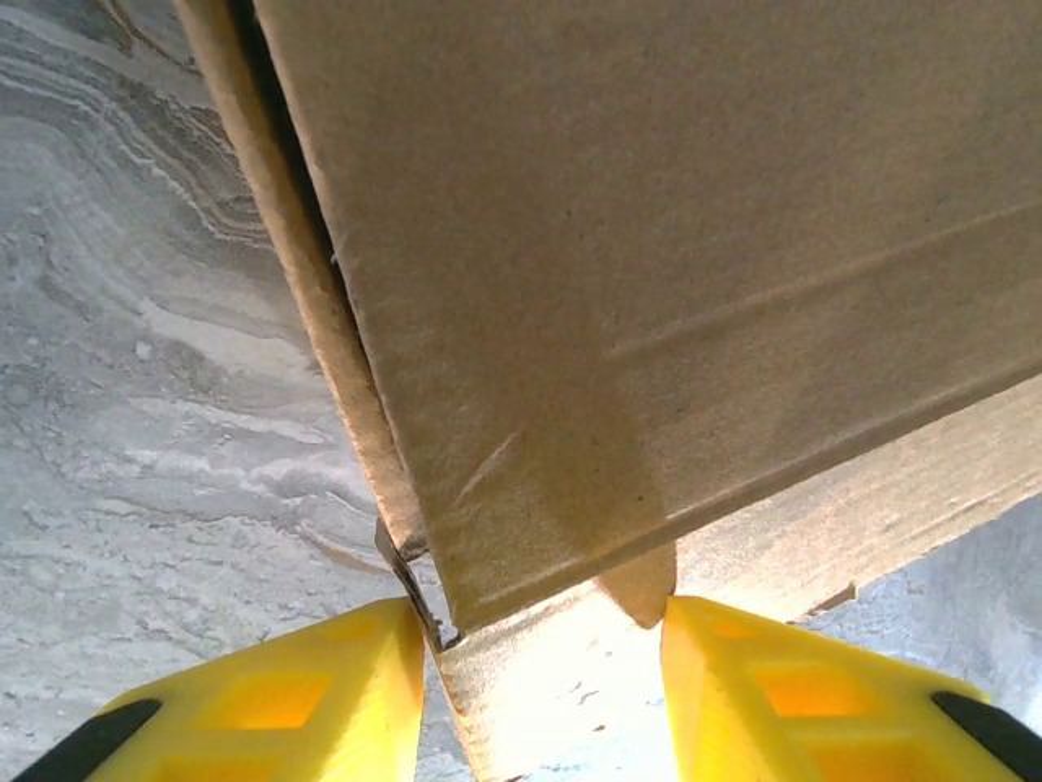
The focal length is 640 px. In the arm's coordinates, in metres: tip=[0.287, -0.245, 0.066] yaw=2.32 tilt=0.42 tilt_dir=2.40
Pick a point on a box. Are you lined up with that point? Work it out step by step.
Box: pixel (808, 411)
Spot straight below the gripper: (535, 627)
Error right in the image ≈ 0.042 m
Error up in the image ≈ 0.029 m
Image right, in the arm's axes = (cos(yaw), sin(yaw)) = (cos(2.32), sin(2.32)) = (-0.681, 0.732)
Image up, in the arm's axes = (-sin(yaw), cos(yaw)) = (-0.732, -0.681)
Move = error right · image right + error up · image up = 0.042 · (-0.681, 0.732) + 0.029 · (-0.732, -0.681) = (-0.050, 0.011) m
New position = tip + move = (0.287, -0.245) + (-0.050, 0.011) = (0.237, -0.234) m
Distance to move = √((-0.050)² + 0.011²) = 0.051 m
Lined up (within 0.02 m)? 0.051 ≥ 0.02, so no
